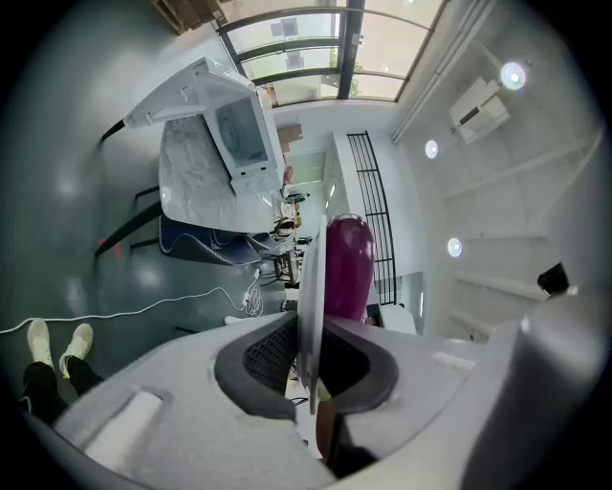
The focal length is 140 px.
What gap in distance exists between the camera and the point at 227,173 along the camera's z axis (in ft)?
1.993

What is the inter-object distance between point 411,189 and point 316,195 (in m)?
3.739

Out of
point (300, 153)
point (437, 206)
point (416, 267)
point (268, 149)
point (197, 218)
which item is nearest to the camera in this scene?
point (197, 218)

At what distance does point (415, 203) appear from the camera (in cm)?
399.4

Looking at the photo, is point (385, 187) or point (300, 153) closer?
point (385, 187)

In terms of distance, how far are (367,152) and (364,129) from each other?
0.854 metres

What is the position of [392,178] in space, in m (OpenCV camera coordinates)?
(2.868, -2.134, 4.039)

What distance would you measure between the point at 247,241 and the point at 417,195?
17.883 ft

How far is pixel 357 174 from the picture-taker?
4.152 m

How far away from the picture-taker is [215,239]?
838 millimetres

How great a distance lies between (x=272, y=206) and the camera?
1357mm

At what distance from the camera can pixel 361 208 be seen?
4186 millimetres

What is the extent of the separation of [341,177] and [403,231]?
2.616m

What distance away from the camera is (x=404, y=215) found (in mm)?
4056

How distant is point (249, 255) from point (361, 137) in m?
5.460

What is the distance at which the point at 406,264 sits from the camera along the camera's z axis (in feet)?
13.543

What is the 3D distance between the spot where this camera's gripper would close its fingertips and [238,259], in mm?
590

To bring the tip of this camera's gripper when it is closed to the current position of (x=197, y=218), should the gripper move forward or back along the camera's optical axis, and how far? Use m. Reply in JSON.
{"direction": "forward", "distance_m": 0.306}

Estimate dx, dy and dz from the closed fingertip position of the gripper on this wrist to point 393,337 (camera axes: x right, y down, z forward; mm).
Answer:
(40, -3, -48)

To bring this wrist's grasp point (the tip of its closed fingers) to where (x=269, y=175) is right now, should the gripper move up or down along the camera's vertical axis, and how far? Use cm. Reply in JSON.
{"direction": "up", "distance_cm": 36.7}

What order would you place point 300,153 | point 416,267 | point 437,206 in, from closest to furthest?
point 437,206
point 416,267
point 300,153

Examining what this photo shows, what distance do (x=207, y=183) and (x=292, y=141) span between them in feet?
15.800

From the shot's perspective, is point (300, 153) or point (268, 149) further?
point (300, 153)

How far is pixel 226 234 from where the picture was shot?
865 mm

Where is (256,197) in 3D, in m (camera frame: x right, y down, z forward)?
(-0.345, -0.335, 0.989)

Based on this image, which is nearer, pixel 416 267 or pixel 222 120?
pixel 222 120

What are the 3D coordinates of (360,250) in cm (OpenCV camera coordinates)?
(4.2, 0.5, 10.3)
